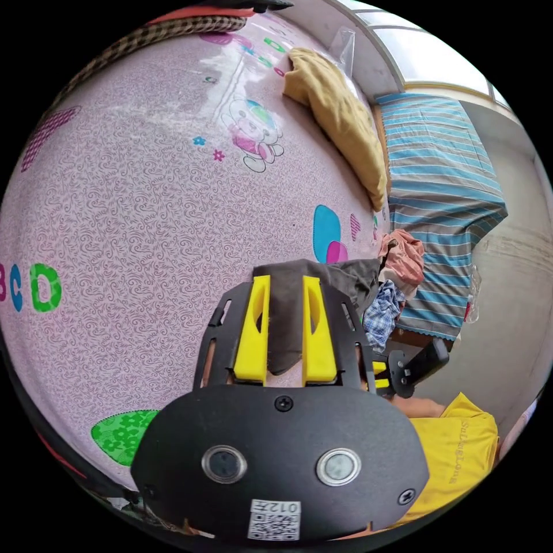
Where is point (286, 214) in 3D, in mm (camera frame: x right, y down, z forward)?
(11, -109, 250)

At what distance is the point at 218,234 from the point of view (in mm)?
176

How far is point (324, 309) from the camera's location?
93 mm

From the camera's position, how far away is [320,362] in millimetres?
66

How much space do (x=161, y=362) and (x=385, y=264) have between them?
981 millimetres

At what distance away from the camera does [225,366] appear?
0.063m

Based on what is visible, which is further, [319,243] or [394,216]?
[394,216]

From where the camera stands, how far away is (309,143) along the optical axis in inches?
10.67

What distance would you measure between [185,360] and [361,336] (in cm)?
18.7

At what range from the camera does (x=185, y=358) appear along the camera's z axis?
6.28 inches

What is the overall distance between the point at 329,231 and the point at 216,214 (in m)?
0.273

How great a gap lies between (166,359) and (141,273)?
97 millimetres

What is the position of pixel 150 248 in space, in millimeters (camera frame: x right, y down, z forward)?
(-124, -32, 125)

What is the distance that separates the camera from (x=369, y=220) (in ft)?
1.999

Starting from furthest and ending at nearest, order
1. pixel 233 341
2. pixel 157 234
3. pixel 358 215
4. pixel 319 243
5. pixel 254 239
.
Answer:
pixel 358 215 > pixel 319 243 > pixel 254 239 > pixel 157 234 > pixel 233 341

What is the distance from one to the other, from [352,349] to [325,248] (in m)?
0.310

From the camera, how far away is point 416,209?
87.5 centimetres

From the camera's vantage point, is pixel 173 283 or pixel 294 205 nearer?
pixel 173 283

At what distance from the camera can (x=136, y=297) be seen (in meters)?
0.119

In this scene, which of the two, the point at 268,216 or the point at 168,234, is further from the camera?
the point at 268,216

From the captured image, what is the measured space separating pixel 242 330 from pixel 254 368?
2.2 cm

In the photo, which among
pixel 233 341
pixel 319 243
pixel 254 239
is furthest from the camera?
pixel 319 243

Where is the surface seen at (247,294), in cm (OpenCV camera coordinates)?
(-2.0, 0.8, 10.1)
